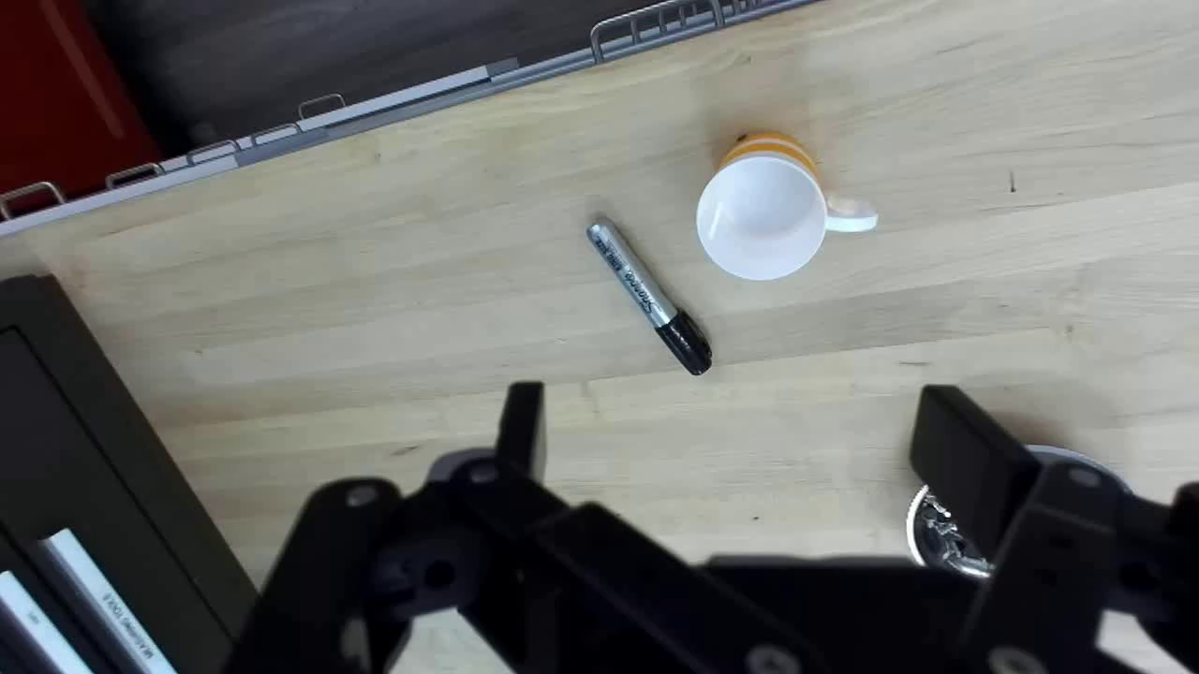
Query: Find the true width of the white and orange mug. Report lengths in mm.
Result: around 73mm
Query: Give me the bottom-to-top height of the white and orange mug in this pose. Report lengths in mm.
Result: around 83mm
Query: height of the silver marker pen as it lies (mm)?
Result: around 21mm
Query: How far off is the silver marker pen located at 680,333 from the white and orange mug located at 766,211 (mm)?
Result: around 139mm
